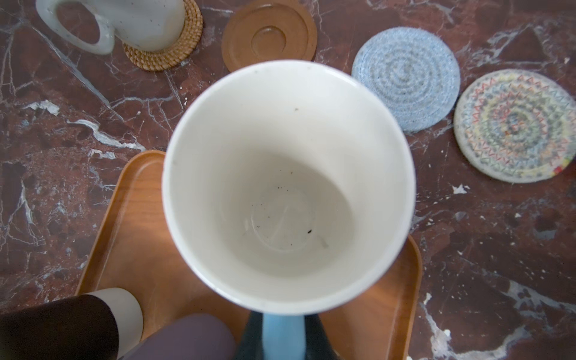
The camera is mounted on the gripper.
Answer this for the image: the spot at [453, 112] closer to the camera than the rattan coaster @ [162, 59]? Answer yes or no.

Yes.

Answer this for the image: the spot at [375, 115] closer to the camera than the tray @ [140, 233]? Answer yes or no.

Yes.

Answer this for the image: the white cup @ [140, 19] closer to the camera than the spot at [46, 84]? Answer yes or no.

Yes.

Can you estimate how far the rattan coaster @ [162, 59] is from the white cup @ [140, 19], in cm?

4.7 centimeters.

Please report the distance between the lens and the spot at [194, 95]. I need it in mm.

241 millimeters.

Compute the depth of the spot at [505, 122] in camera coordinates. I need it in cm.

19.3 centimeters.

